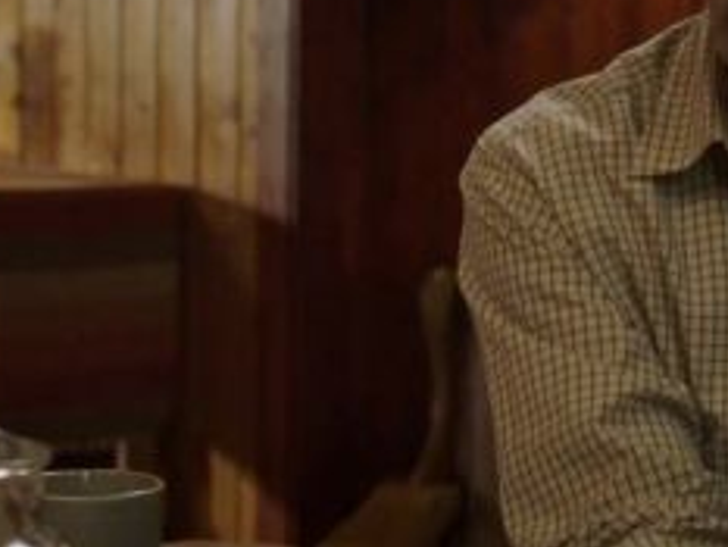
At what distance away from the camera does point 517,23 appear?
457cm

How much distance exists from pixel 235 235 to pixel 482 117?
1.74 ft

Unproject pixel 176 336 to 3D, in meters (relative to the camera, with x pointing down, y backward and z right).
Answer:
(0.12, -4.51, -0.35)

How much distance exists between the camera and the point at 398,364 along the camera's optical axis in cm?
445

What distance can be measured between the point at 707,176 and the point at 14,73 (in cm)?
353

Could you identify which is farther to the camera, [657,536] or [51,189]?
[51,189]

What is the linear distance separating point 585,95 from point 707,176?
14 cm

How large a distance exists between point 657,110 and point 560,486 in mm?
322

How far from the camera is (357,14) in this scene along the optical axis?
4299 millimetres

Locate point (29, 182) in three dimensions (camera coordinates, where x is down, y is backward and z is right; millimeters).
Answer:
(-170, -4467, -626)

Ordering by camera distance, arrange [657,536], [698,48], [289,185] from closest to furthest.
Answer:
[657,536], [698,48], [289,185]

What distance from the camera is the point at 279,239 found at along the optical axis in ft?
14.1

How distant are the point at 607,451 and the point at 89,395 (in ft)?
9.49

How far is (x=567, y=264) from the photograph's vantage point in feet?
5.49

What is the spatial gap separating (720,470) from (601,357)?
130 mm

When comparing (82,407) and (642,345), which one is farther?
(82,407)

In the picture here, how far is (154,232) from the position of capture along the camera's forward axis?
447cm

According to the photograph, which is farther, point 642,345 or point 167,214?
point 167,214

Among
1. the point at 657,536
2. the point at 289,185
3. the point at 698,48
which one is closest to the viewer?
the point at 657,536

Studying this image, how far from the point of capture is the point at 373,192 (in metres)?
4.39

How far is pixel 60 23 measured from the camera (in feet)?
16.1

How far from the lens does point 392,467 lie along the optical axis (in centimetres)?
448

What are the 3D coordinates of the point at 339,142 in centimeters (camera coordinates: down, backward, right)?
(-24, -430, -4)
